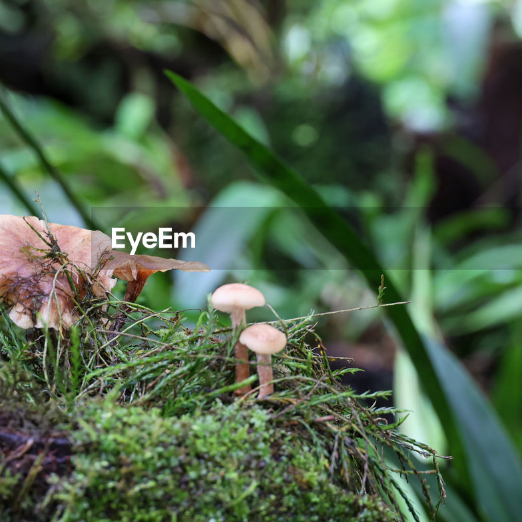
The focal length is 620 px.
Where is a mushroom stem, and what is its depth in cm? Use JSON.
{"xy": [240, 352], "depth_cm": 19.6}
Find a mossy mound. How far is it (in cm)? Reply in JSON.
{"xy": [151, 427], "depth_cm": 17.7}
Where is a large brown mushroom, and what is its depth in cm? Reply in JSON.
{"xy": [55, 267], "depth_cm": 21.4}
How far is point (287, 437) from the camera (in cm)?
18.5
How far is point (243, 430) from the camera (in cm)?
17.9
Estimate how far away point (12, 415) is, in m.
0.182
